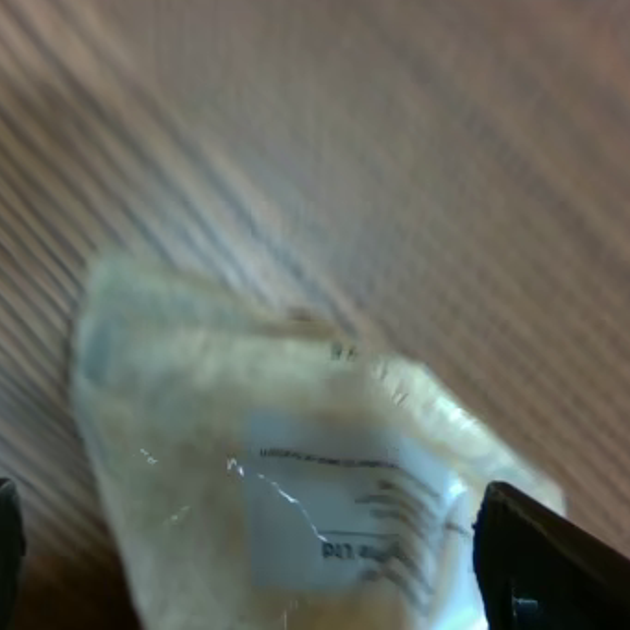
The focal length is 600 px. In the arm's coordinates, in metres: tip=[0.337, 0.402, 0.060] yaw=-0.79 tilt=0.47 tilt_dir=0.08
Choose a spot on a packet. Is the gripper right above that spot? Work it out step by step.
Packet: at (294, 460)
Spot straight below the gripper: (167, 410)
Offset right in the image ≈ 0.035 m
Offset up in the image ≈ -0.017 m
Image right, in the arm's axes = (cos(yaw), sin(yaw)) = (cos(-0.79), sin(-0.79)) = (0.704, -0.710)
Image up, in the arm's axes = (-sin(yaw), cos(yaw)) = (0.710, 0.704)
Move = offset right · image right + offset up · image up = 0.035 · (0.704, -0.710) + (-0.017) · (0.710, 0.704) = (0.013, -0.037) m
New position = tip + move = (0.337, 0.402) + (0.013, -0.037) = (0.350, 0.365) m
Length of the move = √(0.013² + (-0.037)²) = 0.039 m
Lined up (within 0.02 m)? 0.039 ≥ 0.02, so no
